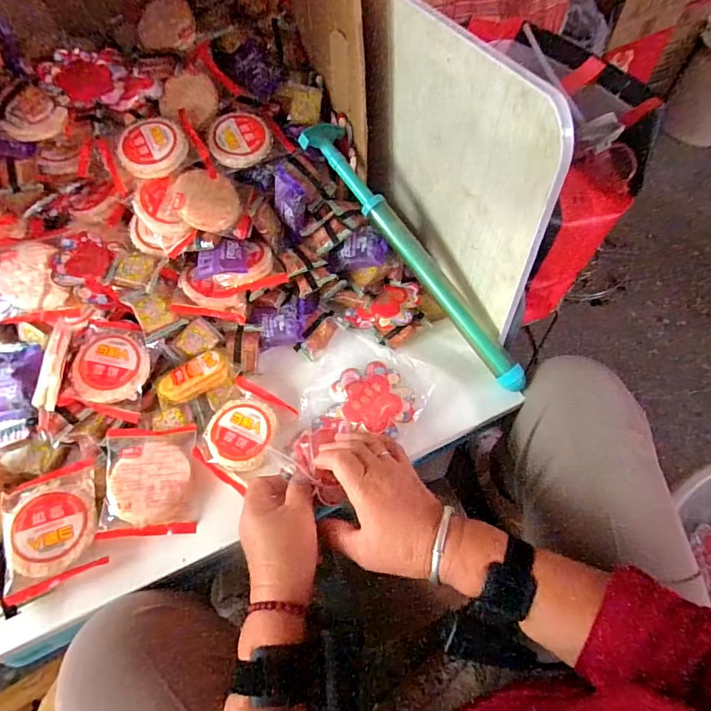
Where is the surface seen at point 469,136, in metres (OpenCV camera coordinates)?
(0.107, -0.205, 0.419)

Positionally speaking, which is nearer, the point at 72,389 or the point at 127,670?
the point at 127,670

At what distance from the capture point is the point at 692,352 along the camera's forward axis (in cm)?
103.4

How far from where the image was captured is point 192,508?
46.6 centimetres

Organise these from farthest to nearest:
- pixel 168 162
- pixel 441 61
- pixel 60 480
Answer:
1. pixel 168 162
2. pixel 60 480
3. pixel 441 61

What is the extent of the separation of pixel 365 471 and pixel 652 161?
178.3 centimetres

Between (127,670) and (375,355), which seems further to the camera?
(375,355)

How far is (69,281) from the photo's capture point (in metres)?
0.520

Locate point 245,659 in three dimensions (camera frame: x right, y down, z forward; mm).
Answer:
(-83, 230, 339)

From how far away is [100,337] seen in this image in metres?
0.514

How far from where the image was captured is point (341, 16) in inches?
18.55

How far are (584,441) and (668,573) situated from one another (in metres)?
0.133

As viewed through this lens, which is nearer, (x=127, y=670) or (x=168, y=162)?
(x=127, y=670)

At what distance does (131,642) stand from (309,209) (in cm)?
49.3

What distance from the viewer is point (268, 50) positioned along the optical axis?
0.603 metres

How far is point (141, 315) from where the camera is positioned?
514 mm

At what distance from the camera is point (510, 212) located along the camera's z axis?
411 mm

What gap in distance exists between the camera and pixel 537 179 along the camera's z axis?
0.359 m

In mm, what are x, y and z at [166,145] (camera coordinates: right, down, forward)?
(-223, -247, 528)

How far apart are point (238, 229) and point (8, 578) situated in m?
0.421

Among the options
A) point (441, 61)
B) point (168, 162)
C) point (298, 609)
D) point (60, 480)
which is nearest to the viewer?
point (298, 609)

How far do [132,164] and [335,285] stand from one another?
27.4 centimetres

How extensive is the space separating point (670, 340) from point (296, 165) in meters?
0.981
